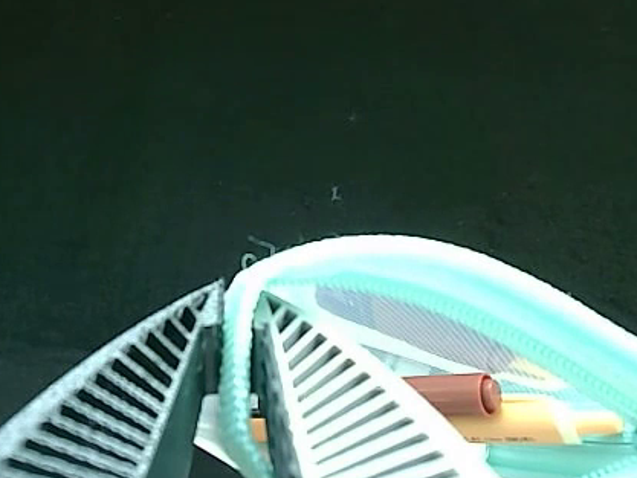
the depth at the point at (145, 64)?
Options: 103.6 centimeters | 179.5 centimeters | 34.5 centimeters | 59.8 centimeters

34.5 centimeters

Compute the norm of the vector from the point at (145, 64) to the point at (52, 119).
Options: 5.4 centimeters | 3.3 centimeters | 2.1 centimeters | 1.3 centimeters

5.4 centimeters

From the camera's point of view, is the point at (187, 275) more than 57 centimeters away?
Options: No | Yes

No

